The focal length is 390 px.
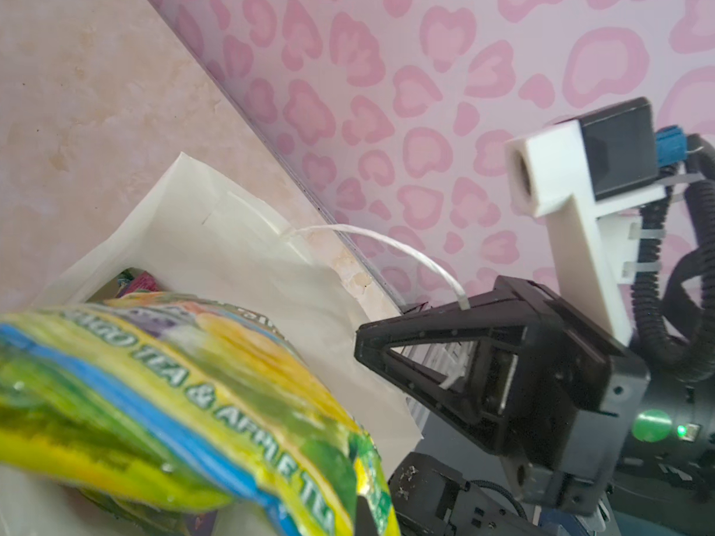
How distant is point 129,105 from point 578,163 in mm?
498

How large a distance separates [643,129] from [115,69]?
0.54 metres

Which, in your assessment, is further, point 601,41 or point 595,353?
point 601,41

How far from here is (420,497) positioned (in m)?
0.38

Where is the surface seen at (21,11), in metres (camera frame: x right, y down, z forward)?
(-0.369, -0.262, 0.429)

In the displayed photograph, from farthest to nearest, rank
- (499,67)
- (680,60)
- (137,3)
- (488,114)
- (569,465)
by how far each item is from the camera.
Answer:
(137,3), (488,114), (499,67), (680,60), (569,465)

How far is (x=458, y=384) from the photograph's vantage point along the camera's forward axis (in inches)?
7.77

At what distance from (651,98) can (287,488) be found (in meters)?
0.50

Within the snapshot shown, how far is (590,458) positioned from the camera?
0.15 meters

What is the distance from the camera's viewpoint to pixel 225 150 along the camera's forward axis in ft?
1.76

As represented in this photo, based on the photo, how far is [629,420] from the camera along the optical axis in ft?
0.47

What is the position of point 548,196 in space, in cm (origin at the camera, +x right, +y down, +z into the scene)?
(7.5, -2.6, 16.0)

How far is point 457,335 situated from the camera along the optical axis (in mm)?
178

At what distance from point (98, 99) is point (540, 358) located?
0.52 m

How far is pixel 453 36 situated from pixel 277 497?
19.80 inches

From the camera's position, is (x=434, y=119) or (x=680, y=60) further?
(x=434, y=119)

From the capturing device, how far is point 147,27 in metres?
0.52

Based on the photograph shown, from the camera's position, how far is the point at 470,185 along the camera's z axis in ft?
1.81

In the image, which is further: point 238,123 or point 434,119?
point 238,123

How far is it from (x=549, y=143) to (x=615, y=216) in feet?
0.15

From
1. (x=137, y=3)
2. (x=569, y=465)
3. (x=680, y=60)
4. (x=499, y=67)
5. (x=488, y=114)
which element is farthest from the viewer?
(x=137, y=3)

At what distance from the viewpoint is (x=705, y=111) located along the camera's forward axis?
402 mm

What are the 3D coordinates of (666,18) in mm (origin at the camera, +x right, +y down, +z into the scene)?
(277, -209, 379)
